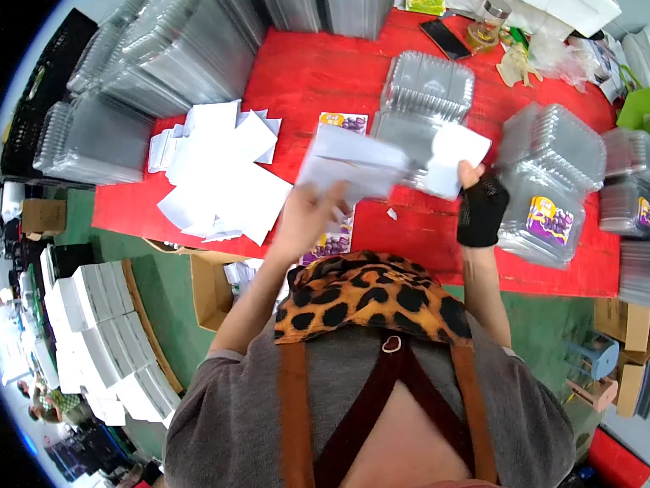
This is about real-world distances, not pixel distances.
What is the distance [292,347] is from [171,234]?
60.5 centimetres

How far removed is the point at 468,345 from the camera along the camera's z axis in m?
0.207

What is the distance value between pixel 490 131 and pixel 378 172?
43.4 cm

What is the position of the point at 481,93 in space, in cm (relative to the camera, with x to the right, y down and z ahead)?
(39.1, -40.7, 51.0)

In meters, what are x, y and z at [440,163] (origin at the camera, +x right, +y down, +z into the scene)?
(0.141, -0.101, 0.290)

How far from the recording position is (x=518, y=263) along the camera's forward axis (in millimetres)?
520

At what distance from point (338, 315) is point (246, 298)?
0.577 ft

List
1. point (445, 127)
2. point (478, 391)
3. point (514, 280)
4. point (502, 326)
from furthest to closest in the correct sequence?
point (514, 280) > point (502, 326) > point (445, 127) > point (478, 391)

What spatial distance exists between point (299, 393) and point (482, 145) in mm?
320

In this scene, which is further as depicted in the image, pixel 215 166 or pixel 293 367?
pixel 215 166

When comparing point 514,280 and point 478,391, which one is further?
point 514,280

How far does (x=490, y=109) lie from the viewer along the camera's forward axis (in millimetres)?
505

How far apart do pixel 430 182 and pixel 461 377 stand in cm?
23.5

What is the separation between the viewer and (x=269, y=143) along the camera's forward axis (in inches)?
22.43

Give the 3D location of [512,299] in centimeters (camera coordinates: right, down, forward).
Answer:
(138.0, 42.3, 154.2)

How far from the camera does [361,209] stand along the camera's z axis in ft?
1.863

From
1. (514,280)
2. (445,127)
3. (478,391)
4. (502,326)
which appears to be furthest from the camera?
(514,280)

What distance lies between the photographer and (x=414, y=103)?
1.539 feet

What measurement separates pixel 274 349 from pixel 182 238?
552 millimetres

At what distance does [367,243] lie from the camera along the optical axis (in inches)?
22.64

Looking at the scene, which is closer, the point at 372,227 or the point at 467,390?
the point at 467,390

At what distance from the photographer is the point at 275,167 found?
596mm

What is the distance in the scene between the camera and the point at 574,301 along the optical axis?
134.7cm
